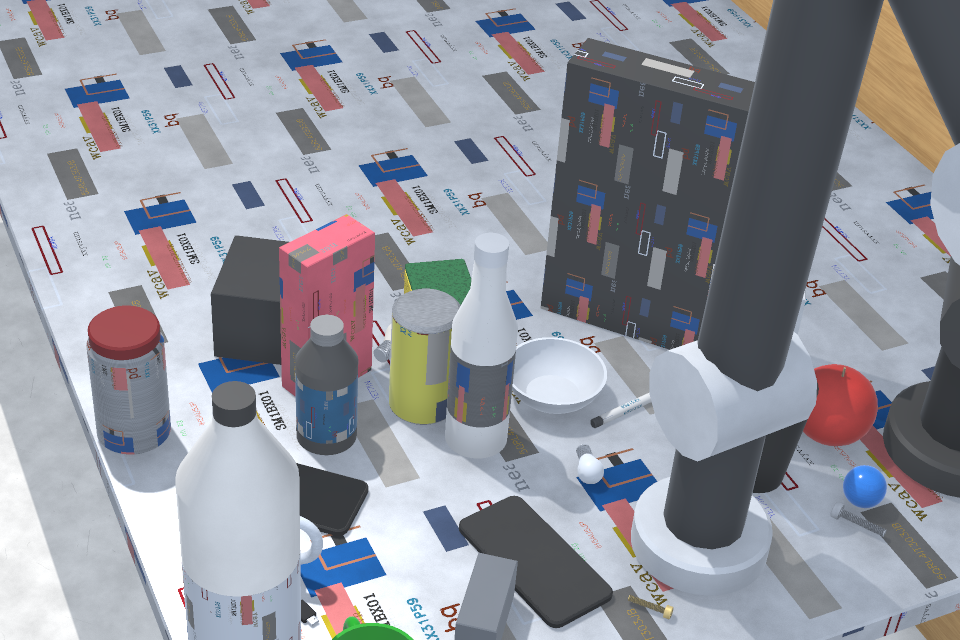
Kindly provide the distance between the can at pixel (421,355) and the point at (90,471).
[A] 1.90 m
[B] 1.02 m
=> [B]
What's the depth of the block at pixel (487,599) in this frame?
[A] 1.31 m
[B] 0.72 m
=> [A]
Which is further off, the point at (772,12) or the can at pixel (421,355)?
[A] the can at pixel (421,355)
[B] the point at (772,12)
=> [A]
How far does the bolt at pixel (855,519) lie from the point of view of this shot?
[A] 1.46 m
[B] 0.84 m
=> [A]
